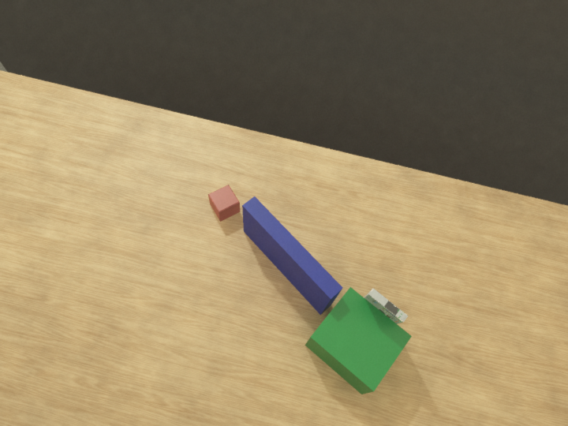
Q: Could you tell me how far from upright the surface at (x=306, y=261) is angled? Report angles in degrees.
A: Roughly 90°.
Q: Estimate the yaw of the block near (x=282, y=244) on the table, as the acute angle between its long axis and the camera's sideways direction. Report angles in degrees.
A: Roughly 48°.
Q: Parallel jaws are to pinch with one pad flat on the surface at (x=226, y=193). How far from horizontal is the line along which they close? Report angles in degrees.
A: Roughly 90°.
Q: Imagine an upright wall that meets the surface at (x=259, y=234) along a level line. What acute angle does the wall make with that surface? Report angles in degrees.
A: Roughly 0°.
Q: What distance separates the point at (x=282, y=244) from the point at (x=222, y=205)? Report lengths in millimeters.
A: Roughly 160 mm.
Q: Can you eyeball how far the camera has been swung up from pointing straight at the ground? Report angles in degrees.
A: Roughly 26°.
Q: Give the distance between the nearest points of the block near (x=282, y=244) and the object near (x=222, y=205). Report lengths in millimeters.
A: Roughly 36 mm.
